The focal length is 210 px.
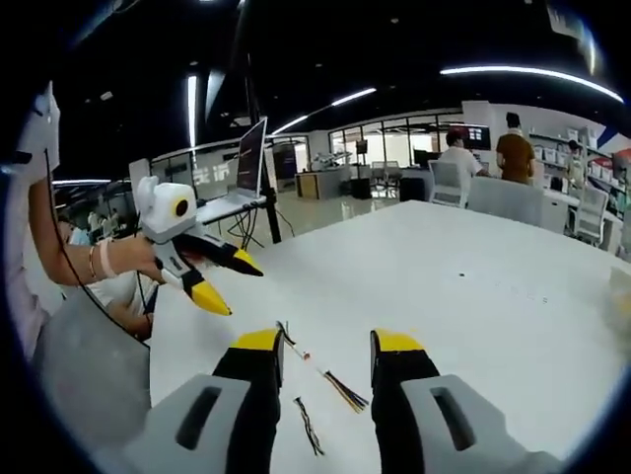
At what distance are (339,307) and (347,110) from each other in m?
5.99

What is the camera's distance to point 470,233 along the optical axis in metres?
0.57

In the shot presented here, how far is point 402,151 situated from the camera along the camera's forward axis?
482.9cm

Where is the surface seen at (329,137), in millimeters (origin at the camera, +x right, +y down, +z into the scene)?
(234, -3006, 5462)

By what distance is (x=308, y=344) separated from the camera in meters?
0.28

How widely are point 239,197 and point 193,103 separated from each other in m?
3.45

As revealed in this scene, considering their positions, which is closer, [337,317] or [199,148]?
[337,317]

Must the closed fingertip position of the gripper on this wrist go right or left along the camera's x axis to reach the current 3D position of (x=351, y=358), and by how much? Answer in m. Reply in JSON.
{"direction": "right", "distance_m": 0.028}

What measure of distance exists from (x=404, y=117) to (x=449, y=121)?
3.991 ft

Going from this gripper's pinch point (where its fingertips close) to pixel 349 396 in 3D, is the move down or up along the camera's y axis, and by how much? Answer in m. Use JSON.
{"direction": "down", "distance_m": 0.120}

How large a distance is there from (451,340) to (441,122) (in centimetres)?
555.1

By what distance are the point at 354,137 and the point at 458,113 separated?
304.4 centimetres

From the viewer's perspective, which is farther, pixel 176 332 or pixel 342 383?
pixel 176 332

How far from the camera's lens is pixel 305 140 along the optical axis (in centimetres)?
547.8

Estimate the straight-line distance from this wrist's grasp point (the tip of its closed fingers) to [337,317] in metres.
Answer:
0.21

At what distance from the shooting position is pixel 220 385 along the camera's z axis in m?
0.05

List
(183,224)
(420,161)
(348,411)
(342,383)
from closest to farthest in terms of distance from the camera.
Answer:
(348,411), (342,383), (183,224), (420,161)

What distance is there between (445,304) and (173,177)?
628.7cm

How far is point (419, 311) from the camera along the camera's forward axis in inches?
12.05

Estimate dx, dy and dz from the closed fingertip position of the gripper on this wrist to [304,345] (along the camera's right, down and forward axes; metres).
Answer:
(-0.036, 0.093, 0.148)

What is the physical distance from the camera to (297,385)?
211 mm

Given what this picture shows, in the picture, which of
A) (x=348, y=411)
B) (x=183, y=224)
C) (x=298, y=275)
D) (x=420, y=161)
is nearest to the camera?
(x=348, y=411)

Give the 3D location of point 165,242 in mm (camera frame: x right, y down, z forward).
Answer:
(-207, 0, 220)

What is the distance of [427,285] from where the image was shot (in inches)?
14.41

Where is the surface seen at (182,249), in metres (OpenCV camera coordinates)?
(-0.196, 0.010, 0.249)

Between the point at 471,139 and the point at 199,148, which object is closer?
the point at 471,139

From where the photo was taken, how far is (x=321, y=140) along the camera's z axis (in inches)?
216.54
